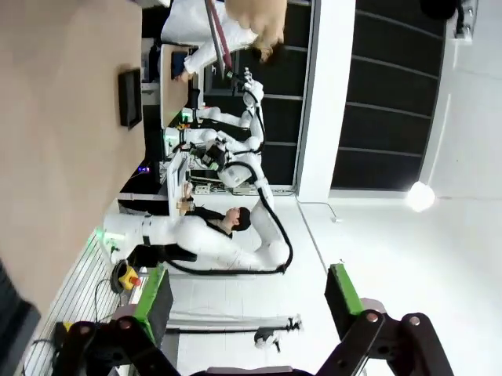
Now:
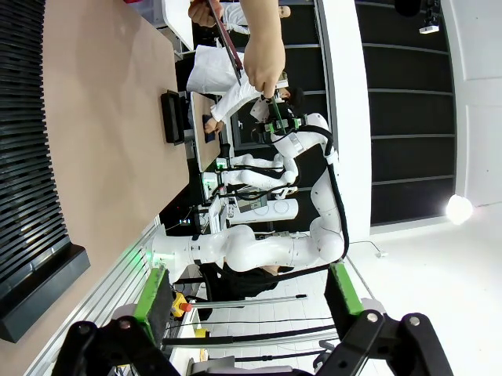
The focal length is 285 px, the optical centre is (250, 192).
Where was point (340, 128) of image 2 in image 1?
[315, 89]
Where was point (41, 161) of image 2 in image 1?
out of view
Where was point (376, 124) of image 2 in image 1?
[353, 90]
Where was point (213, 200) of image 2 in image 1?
[174, 156]
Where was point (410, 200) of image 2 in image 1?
[374, 171]
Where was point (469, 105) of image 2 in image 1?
[452, 93]
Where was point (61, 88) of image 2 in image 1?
out of view
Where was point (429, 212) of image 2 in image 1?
[390, 186]
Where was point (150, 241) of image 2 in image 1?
[103, 220]
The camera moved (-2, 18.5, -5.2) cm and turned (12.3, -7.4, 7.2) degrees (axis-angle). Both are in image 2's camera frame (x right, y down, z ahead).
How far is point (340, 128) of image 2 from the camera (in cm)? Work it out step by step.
Match in image 1: (315, 89)
Lens distortion: too large to triangulate
Depth ≈ 475.1 cm
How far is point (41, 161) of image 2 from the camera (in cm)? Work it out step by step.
Match in image 1: out of view, so can't triangulate
Depth ≈ 28.8 cm
